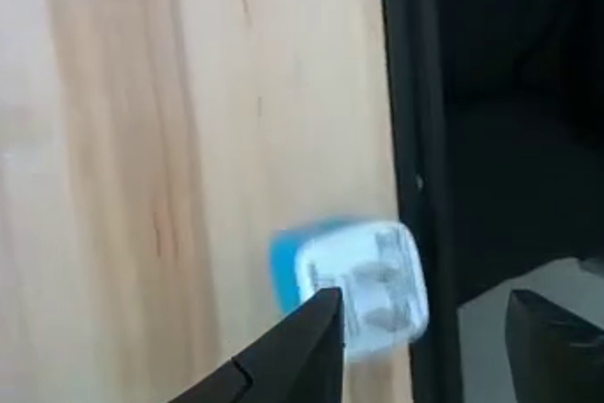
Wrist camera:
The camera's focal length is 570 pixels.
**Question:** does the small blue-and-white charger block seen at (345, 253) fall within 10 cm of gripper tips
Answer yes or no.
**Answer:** yes

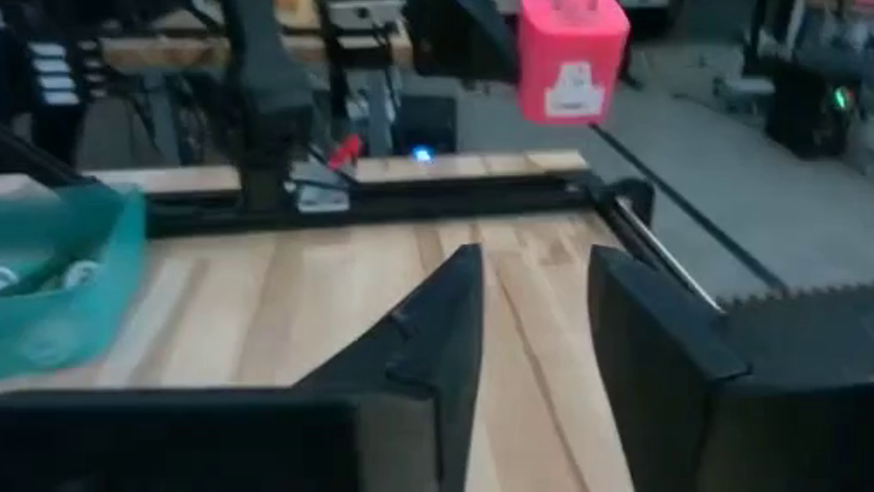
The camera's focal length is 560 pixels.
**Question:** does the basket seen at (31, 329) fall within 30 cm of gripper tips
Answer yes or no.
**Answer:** no

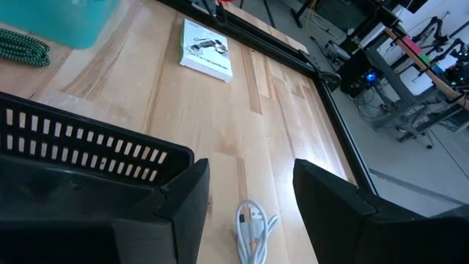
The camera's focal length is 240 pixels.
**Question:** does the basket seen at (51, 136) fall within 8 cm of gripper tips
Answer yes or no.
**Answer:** no

